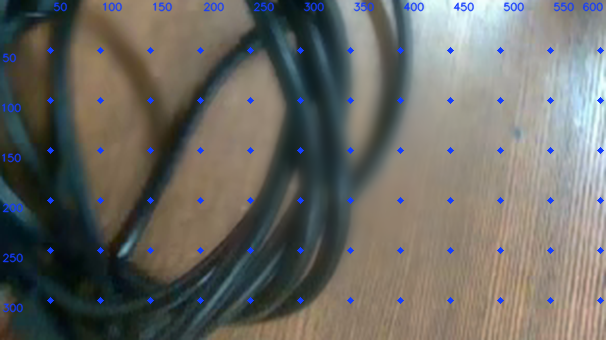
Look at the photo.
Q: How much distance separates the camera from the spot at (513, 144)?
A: 25 cm
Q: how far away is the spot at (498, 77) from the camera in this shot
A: 25 cm
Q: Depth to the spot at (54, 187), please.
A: 22 cm
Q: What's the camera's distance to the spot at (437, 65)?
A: 25 cm
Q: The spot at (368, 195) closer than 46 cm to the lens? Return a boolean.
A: True
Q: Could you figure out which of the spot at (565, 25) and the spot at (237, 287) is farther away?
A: The spot at (565, 25)
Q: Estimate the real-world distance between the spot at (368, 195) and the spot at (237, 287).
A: 8 cm
